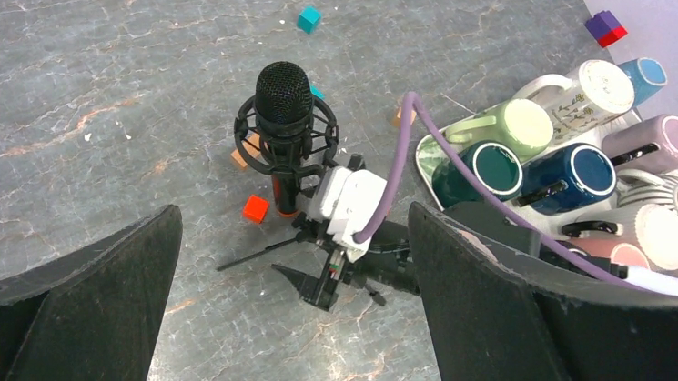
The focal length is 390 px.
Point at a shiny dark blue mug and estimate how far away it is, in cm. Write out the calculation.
Pixel: (569, 180)
Opposite edges: (553, 151), (572, 209)
Apparent size = √((572 - 553)² + (209 - 151)²) = 61 px
True size ≈ 8.3 cm
Depth = focal length · true size / apparent size = 390 · 8.3 / 61 = 53.1 cm
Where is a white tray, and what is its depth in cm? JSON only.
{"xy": [430, 155], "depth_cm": 57.8}
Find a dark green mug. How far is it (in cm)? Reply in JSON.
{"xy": [491, 162], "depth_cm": 49.3}
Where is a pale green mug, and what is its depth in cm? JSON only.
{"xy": [515, 124], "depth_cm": 51.5}
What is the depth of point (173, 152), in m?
0.504
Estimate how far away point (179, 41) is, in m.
0.559
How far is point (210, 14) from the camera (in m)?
0.585
